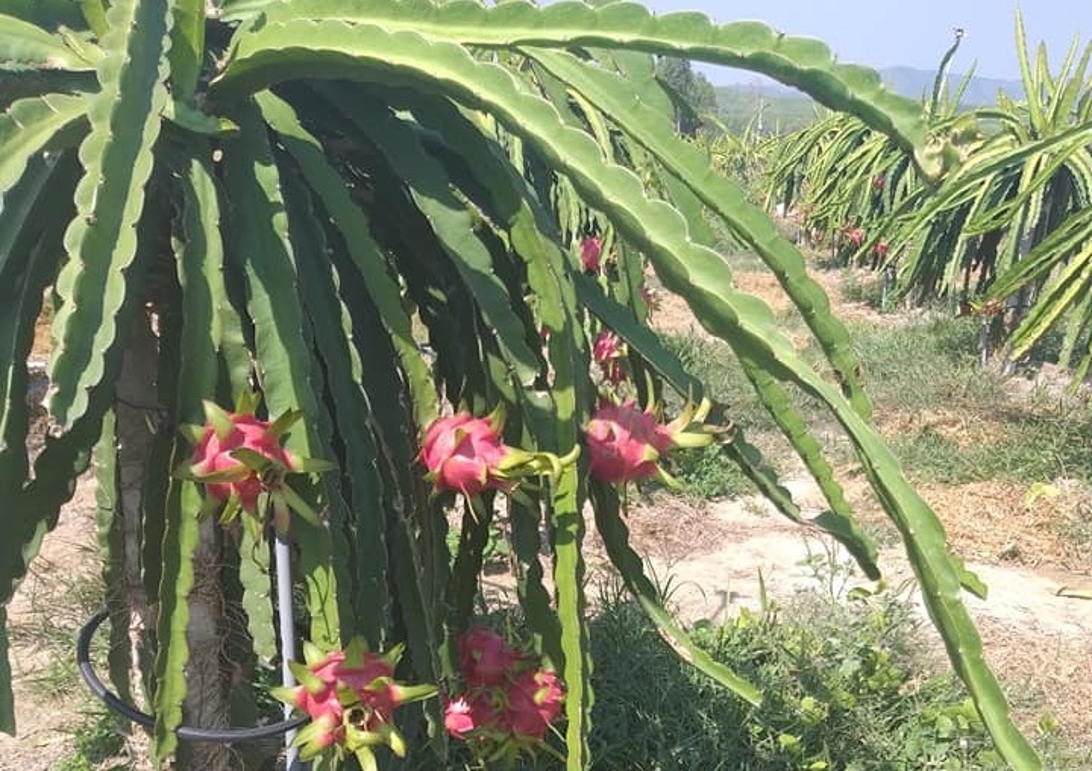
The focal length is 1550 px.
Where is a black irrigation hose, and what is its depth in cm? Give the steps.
Position in the image: (149, 720)
Edges: (76, 659), (279, 735)
Span in the image = sqrt((279 - 76)^2 + (735 - 659)^2) = 217 px
Physical span ≈ 23.5 cm
Depth = focal length * physical span / span in the image = 1550 * 23.5 / 217 = 167.9 cm
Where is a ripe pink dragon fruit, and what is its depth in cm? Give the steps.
Position in the image: (349, 701)
Edges: (273, 695), (434, 692)
Span in the image = sqrt((434 - 273)^2 + (695 - 692)^2) = 161 px
Physical span ≈ 14.5 cm
Depth = focal length * physical span / span in the image = 1550 * 14.5 / 161 = 139.6 cm
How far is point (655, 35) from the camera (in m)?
1.450
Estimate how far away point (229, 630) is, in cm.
187.5
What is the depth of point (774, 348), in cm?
138.5
